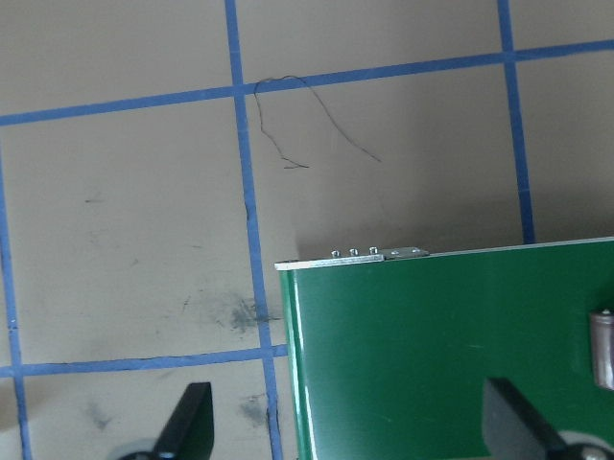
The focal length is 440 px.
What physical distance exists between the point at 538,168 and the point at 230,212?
277 millimetres

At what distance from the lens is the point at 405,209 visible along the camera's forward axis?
397 mm

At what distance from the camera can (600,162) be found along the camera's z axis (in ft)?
1.266

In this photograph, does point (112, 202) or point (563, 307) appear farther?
point (112, 202)

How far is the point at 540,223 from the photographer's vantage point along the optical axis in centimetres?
38.9

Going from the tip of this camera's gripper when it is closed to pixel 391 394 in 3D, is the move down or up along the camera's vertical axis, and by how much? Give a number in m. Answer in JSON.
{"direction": "down", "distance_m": 0.066}

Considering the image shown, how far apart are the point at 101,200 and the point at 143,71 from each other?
12.7cm

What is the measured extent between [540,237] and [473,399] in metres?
0.156

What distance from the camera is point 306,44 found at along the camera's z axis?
40.2 cm

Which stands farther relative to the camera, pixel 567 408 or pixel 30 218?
pixel 30 218

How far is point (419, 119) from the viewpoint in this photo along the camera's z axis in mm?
396

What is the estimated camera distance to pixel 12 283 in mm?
422

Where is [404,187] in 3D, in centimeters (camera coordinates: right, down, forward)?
(8.3, -3.8, 39.7)

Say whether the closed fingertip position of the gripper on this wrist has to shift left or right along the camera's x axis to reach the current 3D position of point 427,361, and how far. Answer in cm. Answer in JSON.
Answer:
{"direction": "right", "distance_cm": 7.5}

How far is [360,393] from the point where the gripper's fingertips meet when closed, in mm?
188

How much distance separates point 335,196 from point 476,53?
0.178 meters

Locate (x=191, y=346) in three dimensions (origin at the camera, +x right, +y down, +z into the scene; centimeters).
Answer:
(-11.1, 10.9, 41.1)

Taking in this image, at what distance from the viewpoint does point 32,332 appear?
0.421 meters

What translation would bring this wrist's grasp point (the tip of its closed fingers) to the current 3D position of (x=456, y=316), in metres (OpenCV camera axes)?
(0.096, 0.007, 0.170)

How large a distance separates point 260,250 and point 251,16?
21.4cm

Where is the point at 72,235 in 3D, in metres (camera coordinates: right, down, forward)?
(-0.225, 0.006, 0.418)

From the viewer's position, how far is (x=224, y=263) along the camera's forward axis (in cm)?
40.9

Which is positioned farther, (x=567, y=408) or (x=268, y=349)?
(x=268, y=349)

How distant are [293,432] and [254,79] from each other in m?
0.325

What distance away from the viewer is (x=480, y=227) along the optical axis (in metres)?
0.393
